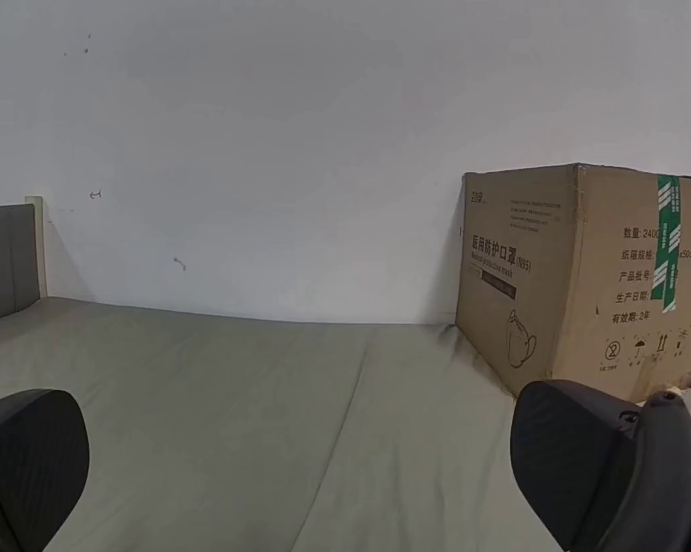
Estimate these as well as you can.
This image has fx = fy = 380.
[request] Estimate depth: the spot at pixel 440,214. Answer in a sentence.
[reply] The camera's distance to the spot at pixel 440,214 comes out to 1199 mm.
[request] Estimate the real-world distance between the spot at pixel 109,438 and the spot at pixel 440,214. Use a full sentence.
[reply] The vector from the spot at pixel 109,438 to the spot at pixel 440,214 has a length of 1077 mm.
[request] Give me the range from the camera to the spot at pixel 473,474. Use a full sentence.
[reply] The spot at pixel 473,474 appears at a camera distance of 539 mm.
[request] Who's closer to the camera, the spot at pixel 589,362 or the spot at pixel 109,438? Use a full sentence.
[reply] Out of the spot at pixel 589,362 and the spot at pixel 109,438, closest to the camera is the spot at pixel 109,438.
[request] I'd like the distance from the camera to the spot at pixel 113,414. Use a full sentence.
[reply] In camera coordinates, the spot at pixel 113,414 has a depth of 589 mm.
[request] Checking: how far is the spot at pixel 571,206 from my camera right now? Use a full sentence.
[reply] The distance from the camera to the spot at pixel 571,206 is 610 mm.
